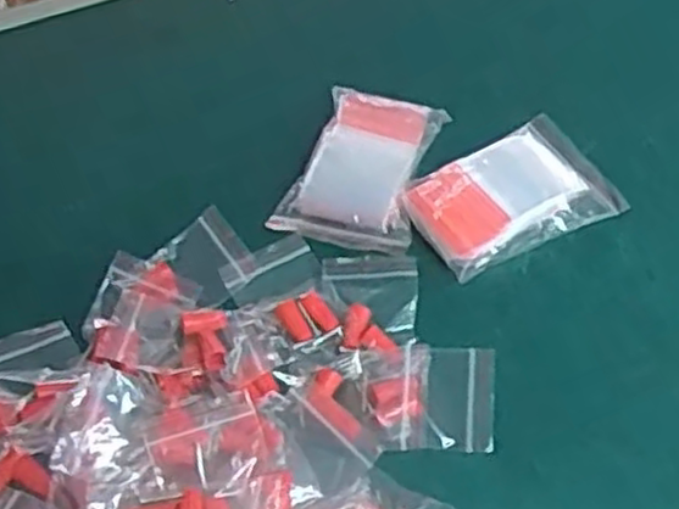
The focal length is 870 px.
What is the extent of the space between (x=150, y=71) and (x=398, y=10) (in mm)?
208

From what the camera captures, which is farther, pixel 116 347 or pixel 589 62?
pixel 589 62

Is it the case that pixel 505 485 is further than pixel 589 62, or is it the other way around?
pixel 589 62

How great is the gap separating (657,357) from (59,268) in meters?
0.53

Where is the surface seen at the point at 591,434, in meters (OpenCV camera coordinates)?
(0.119, 0.085, 0.419)

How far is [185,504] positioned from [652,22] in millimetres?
626

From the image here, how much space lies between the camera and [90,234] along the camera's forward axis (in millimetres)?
777

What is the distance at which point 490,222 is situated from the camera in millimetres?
476

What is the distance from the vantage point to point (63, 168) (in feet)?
2.40

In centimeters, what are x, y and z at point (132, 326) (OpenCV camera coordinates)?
(-10.4, 3.6, 43.5)

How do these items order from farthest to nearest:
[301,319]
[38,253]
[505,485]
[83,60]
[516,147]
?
[38,253] > [83,60] > [516,147] > [301,319] > [505,485]

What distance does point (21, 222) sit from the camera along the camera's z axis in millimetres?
740

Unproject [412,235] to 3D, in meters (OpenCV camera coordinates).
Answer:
(0.040, -0.010, 0.480)

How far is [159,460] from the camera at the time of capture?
0.38 m

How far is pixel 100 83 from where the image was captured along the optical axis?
0.68 metres

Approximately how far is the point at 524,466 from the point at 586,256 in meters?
0.13

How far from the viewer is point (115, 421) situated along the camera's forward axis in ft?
1.29

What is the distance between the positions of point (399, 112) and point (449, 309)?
0.14 metres

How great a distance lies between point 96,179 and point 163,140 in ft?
0.23

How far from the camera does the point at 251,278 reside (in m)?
0.46

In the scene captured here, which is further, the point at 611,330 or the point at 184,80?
the point at 184,80

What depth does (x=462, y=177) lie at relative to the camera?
48.9cm

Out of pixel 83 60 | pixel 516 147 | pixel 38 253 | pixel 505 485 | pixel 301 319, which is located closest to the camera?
pixel 505 485
